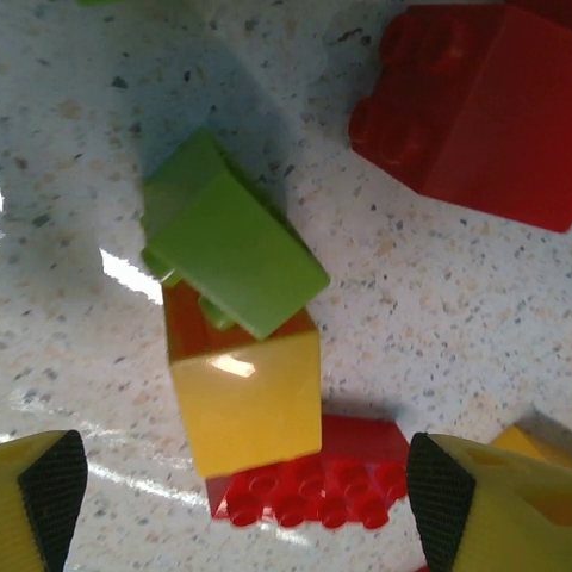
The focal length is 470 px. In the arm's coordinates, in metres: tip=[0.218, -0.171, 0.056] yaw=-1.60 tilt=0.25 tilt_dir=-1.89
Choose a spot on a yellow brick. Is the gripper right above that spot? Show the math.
Yellow brick: at (246, 406)
Spot straight below the gripper: (233, 414)
Error right in the image ≈ 0.003 m
Error up in the image ≈ 0.001 m
Image right, in the arm's axes = (cos(yaw), sin(yaw)) = (cos(-1.60), sin(-1.60)) = (-0.029, -1.000)
Image up, in the arm's axes = (-sin(yaw), cos(yaw)) = (1.000, -0.029)
Move = error right · image right + error up · image up = 0.003 · (-0.029, -1.000) + 0.001 · (1.000, -0.029) = (0.001, -0.003) m
New position = tip + move = (0.218, -0.171) + (0.001, -0.003) = (0.219, -0.174) m
Length of the move = √(0.001² + (-0.003)²) = 0.003 m
Lined up (within 0.02 m)? 0.003 < 0.02, so yes
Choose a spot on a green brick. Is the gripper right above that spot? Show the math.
Green brick: at (234, 244)
Spot straight below the gripper: (233, 414)
Error right in the image ≈ 0.001 m
Error up in the image ≈ 0.041 m
Image right, in the arm's axes = (cos(yaw), sin(yaw)) = (cos(-1.60), sin(-1.60)) = (-0.029, -1.000)
Image up, in the arm's axes = (-sin(yaw), cos(yaw)) = (1.000, -0.029)
Move = error right · image right + error up · image up = 0.001 · (-0.029, -1.000) + 0.041 · (1.000, -0.029) = (0.041, -0.002) m
New position = tip + move = (0.218, -0.171) + (0.041, -0.002) = (0.259, -0.173) m
Length of the move = √(0.041² + (-0.002)²) = 0.041 m
Lined up (within 0.02 m)? 0.041 ≥ 0.02, so no
